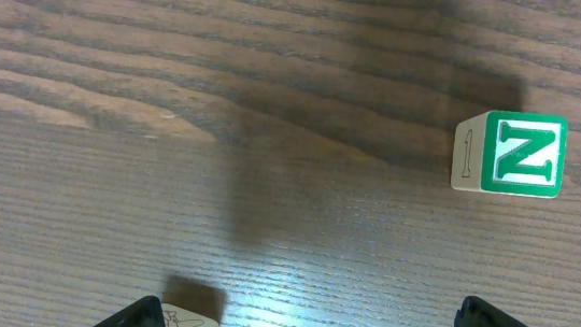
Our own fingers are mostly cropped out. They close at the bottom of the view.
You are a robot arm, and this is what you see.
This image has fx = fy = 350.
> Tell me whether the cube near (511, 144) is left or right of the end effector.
right
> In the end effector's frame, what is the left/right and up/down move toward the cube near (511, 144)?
right: 7.4cm, then up: 3.3cm
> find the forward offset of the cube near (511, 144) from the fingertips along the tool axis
4.9cm
